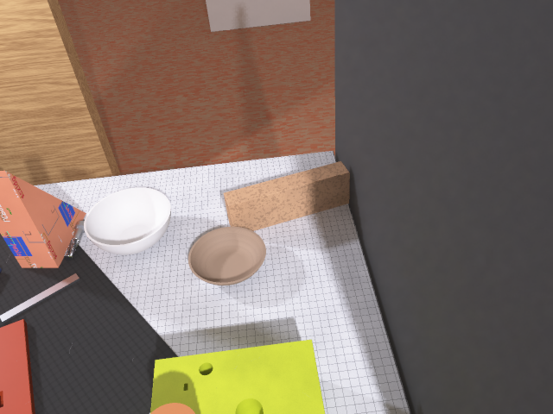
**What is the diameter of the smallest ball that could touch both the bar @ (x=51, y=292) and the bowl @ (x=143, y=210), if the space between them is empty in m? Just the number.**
0.048

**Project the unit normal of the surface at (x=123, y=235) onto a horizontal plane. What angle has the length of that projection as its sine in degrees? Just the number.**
2

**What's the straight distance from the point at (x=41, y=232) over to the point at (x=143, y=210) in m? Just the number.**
0.155

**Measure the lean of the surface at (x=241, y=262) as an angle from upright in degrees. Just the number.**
90

